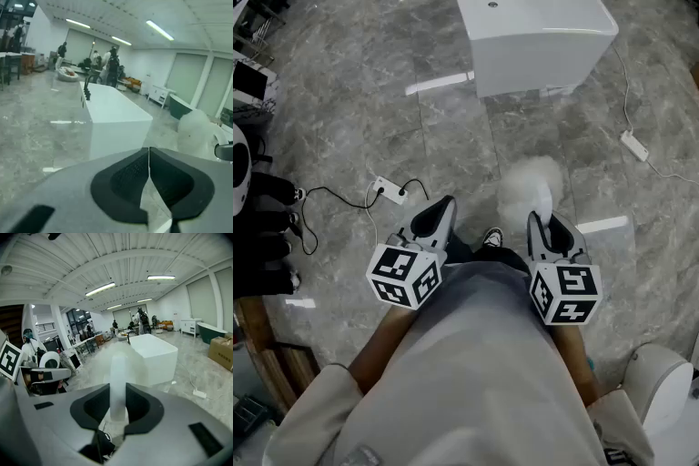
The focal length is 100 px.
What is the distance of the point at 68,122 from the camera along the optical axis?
1.680 metres

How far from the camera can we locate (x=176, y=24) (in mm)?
1874

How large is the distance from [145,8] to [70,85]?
3370 millimetres

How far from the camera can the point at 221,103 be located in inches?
79.75

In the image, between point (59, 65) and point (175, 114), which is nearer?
point (175, 114)

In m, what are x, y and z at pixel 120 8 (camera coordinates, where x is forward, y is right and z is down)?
(2.149, -0.127, -3.322)

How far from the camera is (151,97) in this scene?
4.172 metres

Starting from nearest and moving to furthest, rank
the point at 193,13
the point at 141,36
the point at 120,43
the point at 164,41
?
the point at 193,13 < the point at 164,41 < the point at 141,36 < the point at 120,43

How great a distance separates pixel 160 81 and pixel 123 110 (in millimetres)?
3956

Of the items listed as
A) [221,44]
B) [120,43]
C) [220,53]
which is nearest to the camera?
[221,44]

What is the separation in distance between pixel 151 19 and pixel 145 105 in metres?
3.004

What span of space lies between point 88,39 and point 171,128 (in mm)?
6836

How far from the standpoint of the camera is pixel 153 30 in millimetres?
2813

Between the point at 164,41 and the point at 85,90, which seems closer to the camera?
the point at 85,90

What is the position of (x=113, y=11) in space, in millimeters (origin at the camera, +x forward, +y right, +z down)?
(2431, -352, -3493)

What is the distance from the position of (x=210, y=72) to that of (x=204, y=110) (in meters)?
1.443

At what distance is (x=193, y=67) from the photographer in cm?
281.7

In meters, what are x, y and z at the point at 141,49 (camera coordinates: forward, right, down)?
(5.397, 1.379, -4.212)

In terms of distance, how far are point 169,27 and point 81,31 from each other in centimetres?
535.7

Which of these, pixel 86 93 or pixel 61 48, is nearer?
pixel 86 93

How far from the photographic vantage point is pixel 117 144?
1.089 metres

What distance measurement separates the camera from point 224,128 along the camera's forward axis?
200.7 cm

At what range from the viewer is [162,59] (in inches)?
160.50
